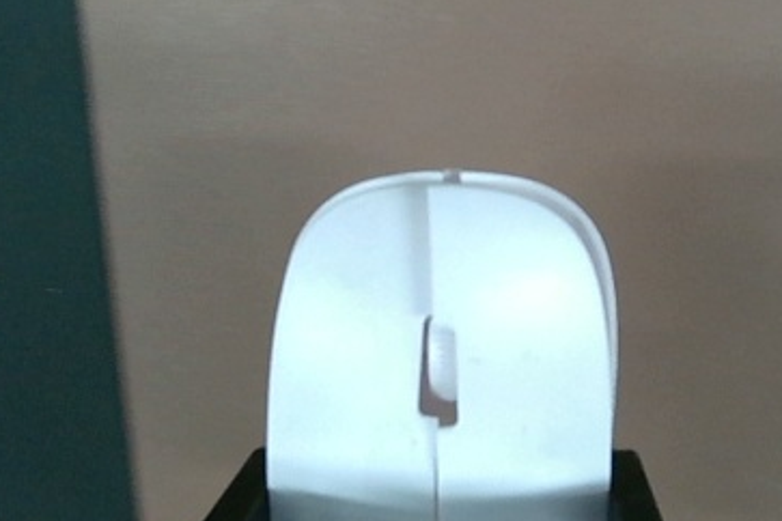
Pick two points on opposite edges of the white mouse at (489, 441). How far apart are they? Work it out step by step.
Actual size ≈ 5.4 cm
Opposite edges: (268, 441), (610, 441)
Apparent size = 610 − 268 = 342 px
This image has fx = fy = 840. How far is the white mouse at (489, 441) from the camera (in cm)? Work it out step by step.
Depth = focal length × actual size ÷ apparent size = 840 × 5.4 ÷ 342 = 13.3 cm
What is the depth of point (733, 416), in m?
0.27
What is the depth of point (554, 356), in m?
0.13
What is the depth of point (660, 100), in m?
0.25
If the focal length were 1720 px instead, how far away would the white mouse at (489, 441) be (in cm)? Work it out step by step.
Depth = focal length × actual size ÷ apparent size = 1720 × 5.4 ÷ 342 = 27.2 cm
